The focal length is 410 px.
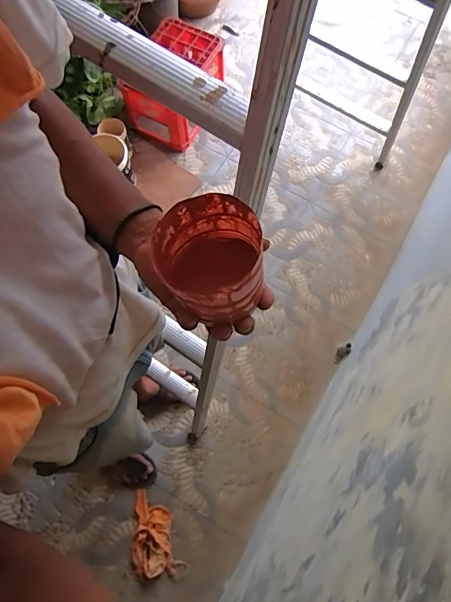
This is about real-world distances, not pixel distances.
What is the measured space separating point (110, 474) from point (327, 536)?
2.733ft

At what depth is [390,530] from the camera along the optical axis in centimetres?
53.1

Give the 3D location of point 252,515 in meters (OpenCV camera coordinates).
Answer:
(0.086, 0.667, 1.290)

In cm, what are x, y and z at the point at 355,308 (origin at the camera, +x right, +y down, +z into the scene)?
(48.5, 2.9, 151.4)

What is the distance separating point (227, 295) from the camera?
31.6 cm

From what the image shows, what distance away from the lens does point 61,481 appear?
1.335 meters

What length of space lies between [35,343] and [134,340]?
23.0 centimetres

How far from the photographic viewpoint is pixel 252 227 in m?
0.340

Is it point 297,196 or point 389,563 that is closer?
point 389,563

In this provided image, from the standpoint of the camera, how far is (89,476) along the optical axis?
1.348 metres

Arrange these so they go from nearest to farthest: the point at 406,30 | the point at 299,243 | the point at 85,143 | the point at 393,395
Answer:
1. the point at 85,143
2. the point at 393,395
3. the point at 299,243
4. the point at 406,30

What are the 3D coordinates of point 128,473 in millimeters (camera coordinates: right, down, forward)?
(-308, 551, 1330)

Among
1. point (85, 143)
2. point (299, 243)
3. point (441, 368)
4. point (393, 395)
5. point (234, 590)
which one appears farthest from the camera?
point (299, 243)

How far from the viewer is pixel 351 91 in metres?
1.802

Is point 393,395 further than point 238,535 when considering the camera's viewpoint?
No

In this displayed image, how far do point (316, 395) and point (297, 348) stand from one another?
173mm

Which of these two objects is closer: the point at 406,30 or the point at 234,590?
the point at 234,590

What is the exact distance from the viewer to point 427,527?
456 millimetres

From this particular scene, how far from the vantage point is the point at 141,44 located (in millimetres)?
458

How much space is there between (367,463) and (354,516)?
3.90 inches

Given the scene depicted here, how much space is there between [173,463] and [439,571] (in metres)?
1.074

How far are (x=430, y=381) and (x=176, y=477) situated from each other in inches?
37.88

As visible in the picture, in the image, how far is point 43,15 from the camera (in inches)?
13.47
